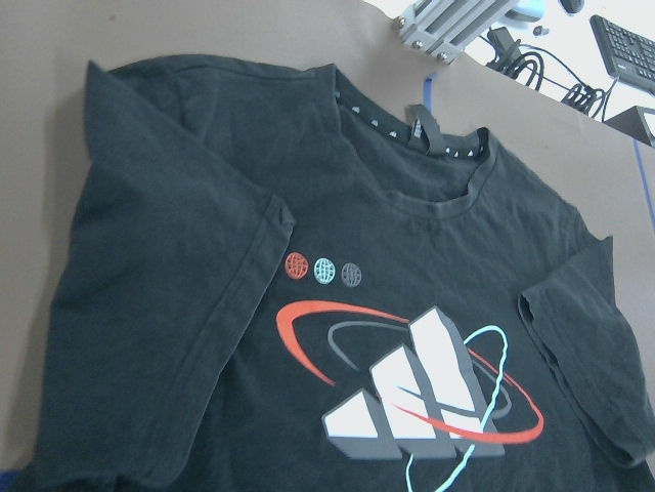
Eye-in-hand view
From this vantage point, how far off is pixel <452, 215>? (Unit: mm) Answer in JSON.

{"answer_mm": 425}

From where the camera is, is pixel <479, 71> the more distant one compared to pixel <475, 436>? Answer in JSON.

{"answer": true}

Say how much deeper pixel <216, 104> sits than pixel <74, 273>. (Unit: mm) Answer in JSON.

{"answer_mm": 83}

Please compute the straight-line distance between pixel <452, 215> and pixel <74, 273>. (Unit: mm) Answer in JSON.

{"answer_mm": 304}

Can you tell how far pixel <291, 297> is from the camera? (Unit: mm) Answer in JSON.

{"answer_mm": 322}

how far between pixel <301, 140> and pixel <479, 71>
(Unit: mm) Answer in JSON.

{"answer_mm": 271}

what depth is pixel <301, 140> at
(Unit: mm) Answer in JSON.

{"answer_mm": 364}

